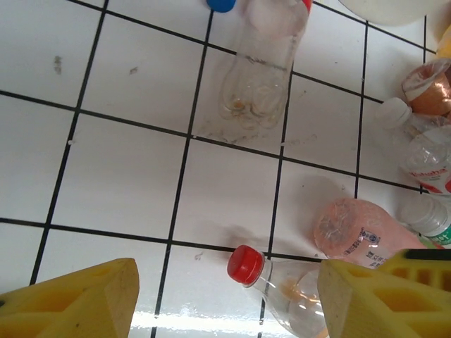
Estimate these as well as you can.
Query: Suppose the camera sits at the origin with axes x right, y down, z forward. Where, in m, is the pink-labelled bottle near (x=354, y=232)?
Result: (0.111, 0.052, 0.236)
